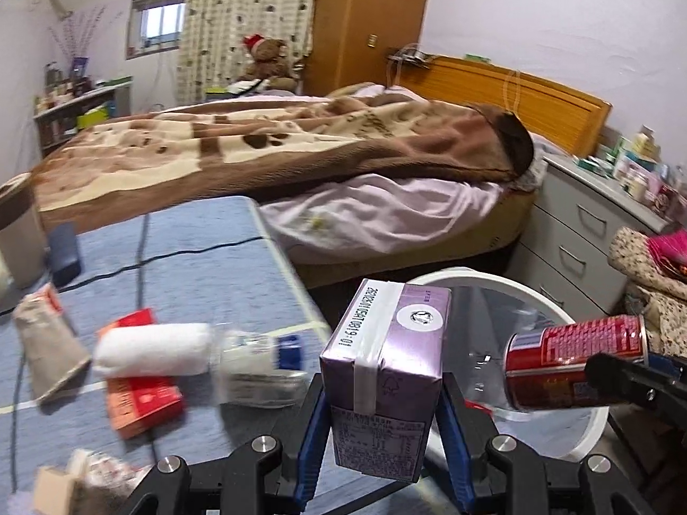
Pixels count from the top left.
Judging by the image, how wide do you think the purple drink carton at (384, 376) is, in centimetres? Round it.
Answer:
It measures about 4 centimetres.
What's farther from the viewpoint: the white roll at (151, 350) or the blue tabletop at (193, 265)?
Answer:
Probably the blue tabletop.
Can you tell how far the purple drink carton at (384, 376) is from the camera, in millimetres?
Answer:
It's 95 millimetres away.
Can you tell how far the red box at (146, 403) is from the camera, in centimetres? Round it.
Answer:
It's 18 centimetres away.
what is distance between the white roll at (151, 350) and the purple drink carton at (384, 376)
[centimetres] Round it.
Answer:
Close to 19 centimetres.
